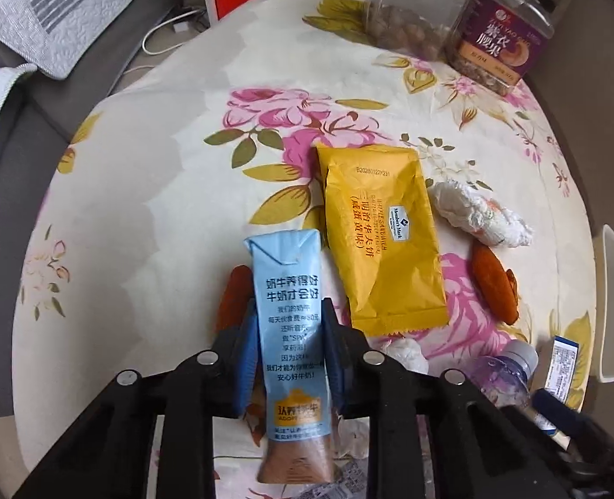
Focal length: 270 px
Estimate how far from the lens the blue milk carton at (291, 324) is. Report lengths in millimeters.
Approximately 105 millimeters
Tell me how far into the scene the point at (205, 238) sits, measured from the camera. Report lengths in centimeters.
Approximately 16.4 centimeters
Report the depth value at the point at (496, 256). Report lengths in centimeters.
Approximately 17.8 centimeters
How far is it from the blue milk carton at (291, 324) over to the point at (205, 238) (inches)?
Approximately 3.6 inches
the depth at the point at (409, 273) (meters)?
Approximately 0.154 meters
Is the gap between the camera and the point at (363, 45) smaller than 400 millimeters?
Yes
